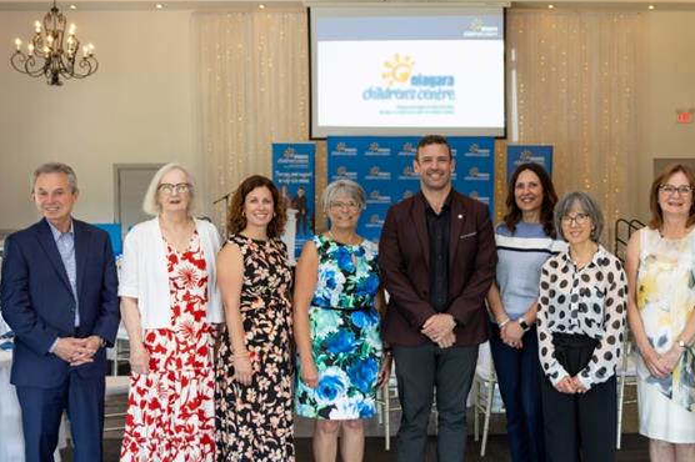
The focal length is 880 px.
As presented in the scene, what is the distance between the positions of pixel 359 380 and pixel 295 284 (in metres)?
0.53

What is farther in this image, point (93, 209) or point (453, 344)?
point (93, 209)

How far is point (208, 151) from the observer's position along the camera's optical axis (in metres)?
13.0

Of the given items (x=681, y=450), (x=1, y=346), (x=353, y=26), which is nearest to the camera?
(x=681, y=450)

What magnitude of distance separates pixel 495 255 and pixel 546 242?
0.26m

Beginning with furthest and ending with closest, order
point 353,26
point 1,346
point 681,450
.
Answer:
point 353,26, point 1,346, point 681,450

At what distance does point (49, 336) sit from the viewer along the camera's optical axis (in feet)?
12.9

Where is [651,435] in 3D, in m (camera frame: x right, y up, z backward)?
(1.31, -0.88, -3.68)

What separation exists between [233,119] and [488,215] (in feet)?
30.4

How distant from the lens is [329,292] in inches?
159

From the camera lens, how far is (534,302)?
3998 millimetres

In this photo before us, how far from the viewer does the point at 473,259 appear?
13.2 ft

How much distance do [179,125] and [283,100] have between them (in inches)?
61.7

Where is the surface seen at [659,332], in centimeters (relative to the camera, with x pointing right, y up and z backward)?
(133, -44, -365)

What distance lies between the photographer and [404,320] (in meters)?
4.00

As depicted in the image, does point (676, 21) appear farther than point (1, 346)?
Yes

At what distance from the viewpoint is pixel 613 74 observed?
12.7 m

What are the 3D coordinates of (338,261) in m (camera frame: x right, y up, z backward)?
(-0.04, -0.14, -4.02)

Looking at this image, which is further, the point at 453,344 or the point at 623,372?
the point at 623,372

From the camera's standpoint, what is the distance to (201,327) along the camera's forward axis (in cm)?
405

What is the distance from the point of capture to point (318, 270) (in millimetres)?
4012

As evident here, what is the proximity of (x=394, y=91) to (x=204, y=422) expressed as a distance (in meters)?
8.87

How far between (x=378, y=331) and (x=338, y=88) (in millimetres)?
8669
